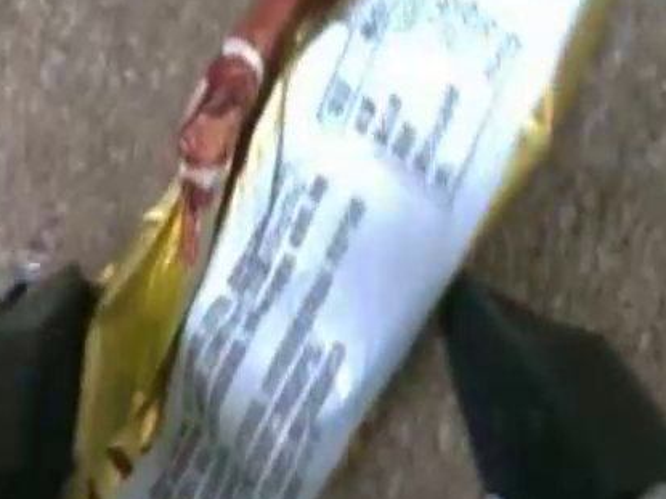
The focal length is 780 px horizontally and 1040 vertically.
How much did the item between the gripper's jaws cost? The photo doesn't show what it cost, so I can't tell.
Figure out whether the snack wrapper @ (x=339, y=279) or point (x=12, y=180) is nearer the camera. the snack wrapper @ (x=339, y=279)
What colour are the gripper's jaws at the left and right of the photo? Black
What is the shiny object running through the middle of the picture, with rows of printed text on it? A wrapper or packet
